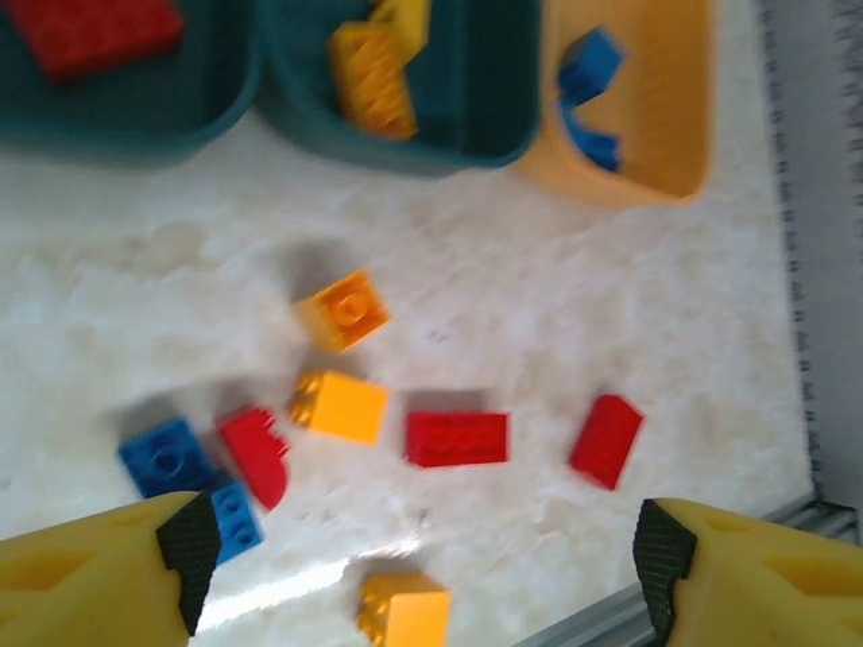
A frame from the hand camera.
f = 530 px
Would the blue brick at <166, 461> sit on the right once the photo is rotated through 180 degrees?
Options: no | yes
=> yes
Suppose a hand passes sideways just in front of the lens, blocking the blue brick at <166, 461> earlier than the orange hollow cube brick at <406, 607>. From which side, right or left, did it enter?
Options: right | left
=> left
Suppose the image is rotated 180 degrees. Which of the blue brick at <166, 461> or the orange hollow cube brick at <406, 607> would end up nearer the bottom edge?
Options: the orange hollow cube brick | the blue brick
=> the blue brick
